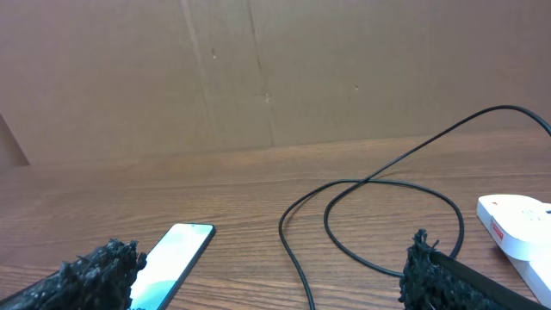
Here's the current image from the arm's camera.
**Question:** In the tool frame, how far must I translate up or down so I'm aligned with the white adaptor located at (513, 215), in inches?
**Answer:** It's 3.8 inches down in the gripper's frame.

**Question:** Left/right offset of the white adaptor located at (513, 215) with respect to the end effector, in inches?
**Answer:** My estimate is 9.2 inches to the right.

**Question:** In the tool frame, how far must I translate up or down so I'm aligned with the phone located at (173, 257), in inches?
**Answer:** You'd move 8.2 inches down.

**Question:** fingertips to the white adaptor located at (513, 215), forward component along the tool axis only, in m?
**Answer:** I'd say 0.151 metres.

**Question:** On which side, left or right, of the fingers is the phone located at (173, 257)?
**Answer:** The phone located at (173, 257)? left.

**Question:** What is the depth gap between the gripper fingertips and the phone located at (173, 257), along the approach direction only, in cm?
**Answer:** Roughly 20.8 centimetres.

